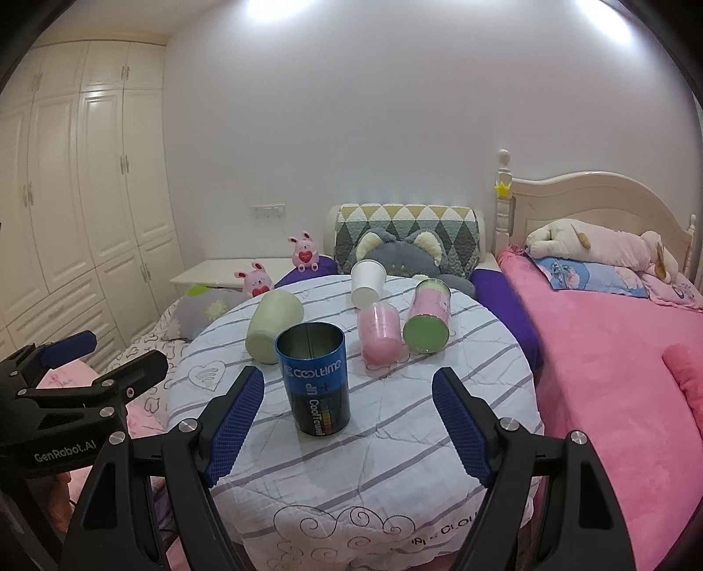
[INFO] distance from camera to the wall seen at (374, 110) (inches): 41.9
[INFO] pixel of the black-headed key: Black-headed key not visible
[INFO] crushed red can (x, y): Crushed red can not visible
